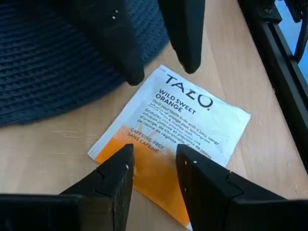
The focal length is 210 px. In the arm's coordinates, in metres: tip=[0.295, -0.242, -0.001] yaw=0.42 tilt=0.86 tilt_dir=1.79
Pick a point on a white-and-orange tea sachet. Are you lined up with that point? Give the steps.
White-and-orange tea sachet: pixel (180, 122)
Where the gripper would land if lowered vertically: (147, 155)
Error right in the image ≈ 0.024 m
Error up in the image ≈ 0.023 m
Image right, in the arm's axes = (cos(yaw), sin(yaw)) = (cos(0.42), sin(0.42)) = (0.913, 0.408)
Image up, in the arm's axes = (-sin(yaw), cos(yaw)) = (-0.408, 0.913)
Move = error right × image right + error up × image up = 0.024 × (0.913, 0.408) + 0.023 × (-0.408, 0.913) = (0.013, 0.031) m
Goal = tip + move = (0.295, -0.242) + (0.013, 0.031) = (0.308, -0.211) m
Length of the move = √(0.013² + 0.031²) = 0.034 m
Lined up (within 0.02 m)? 0.034 ≥ 0.02, so no
